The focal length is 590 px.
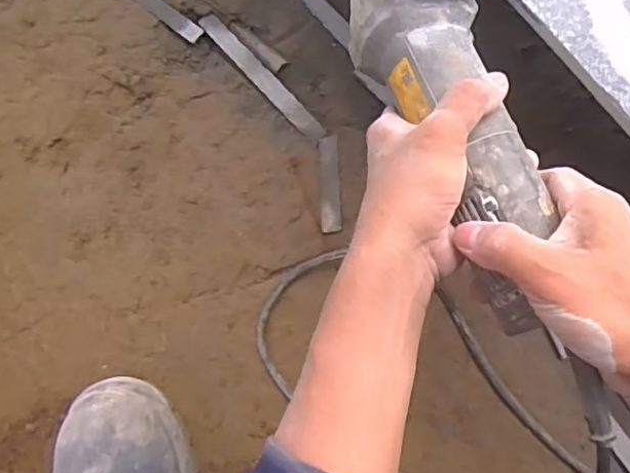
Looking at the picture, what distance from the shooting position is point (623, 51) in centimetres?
33.6

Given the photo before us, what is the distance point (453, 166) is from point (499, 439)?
1.018 ft

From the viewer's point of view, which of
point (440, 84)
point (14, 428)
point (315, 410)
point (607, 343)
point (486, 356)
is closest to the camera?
point (607, 343)

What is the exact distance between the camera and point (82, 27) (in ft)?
2.024

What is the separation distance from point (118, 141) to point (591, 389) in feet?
1.609

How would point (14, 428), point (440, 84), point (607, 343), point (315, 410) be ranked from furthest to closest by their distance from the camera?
point (14, 428)
point (440, 84)
point (315, 410)
point (607, 343)

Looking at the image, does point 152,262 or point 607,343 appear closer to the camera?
point 607,343

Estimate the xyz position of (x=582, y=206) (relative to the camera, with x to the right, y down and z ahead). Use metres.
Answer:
(0.131, -0.015, 0.281)

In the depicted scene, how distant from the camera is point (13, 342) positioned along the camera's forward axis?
58.5 cm

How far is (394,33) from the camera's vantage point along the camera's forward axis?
0.346m

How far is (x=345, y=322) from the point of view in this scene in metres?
0.293

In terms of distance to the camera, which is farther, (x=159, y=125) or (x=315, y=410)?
(x=159, y=125)

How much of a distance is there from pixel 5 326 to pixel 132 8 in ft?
1.090

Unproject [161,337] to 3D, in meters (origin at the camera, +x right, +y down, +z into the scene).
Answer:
(-0.141, 0.093, 0.572)

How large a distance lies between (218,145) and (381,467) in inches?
15.17

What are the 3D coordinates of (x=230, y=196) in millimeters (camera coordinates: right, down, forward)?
(-80, -39, 580)

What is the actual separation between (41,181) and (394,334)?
43.9 centimetres

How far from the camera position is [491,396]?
1.681ft

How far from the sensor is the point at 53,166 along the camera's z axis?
60.0 cm

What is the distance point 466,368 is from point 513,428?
0.063 metres

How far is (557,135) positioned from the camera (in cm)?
53.6

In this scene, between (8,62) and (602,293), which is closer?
(602,293)

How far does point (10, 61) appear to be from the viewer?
0.614 metres
